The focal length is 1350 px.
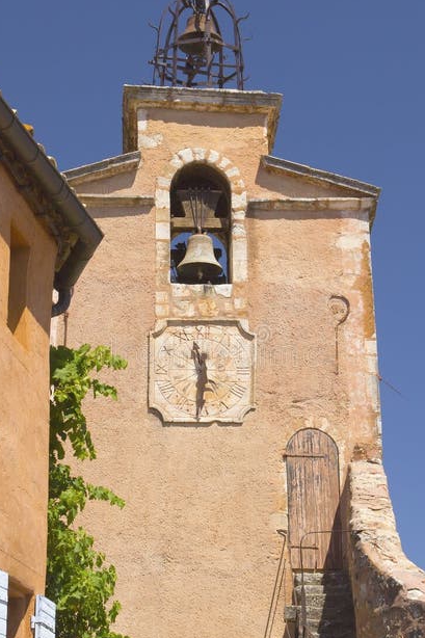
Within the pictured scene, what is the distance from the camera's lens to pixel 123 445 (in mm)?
14915

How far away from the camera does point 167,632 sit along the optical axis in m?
14.1

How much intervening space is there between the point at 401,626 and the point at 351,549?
5.58ft

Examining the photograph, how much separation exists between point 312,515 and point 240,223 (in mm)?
3590

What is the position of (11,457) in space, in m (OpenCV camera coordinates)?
(-1.22, 0.84, 8.21)

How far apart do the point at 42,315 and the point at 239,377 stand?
239 inches

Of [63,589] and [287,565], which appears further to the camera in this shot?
[287,565]

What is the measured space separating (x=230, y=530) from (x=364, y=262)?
3.66 meters

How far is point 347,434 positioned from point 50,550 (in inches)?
243

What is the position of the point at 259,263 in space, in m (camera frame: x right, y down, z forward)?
(0.55, -0.65, 15.87)

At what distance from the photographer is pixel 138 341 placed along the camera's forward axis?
1541 centimetres

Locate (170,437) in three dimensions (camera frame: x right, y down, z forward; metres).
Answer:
(-0.46, 1.32, 14.96)

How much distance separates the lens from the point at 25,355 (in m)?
8.80

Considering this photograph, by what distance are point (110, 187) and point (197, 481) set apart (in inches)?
147

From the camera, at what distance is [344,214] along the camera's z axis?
16.2 m

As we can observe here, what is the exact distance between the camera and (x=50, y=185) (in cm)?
917

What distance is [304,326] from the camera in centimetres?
1560

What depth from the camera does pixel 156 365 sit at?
15.3 m

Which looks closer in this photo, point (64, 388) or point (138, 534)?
point (64, 388)

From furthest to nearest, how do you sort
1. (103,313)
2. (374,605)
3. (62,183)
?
(103,313)
(374,605)
(62,183)

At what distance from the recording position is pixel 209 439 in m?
15.0

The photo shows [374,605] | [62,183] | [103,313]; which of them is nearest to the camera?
[62,183]

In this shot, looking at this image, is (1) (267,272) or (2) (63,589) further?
(1) (267,272)
